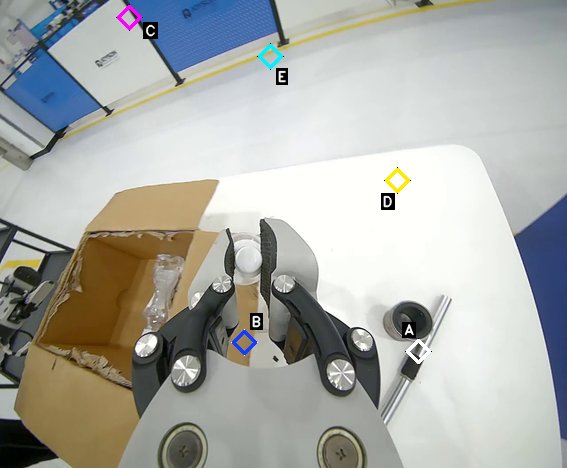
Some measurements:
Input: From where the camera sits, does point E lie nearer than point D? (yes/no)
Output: No
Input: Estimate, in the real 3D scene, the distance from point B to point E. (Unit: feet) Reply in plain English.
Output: I'd say 9.0 feet.
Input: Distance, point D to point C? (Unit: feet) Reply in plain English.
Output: The distance is about 10.2 feet.
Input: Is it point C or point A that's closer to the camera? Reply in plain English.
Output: Closer: point A
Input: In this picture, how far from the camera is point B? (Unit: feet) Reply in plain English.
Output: It's roughly 0.9 feet from the lens.
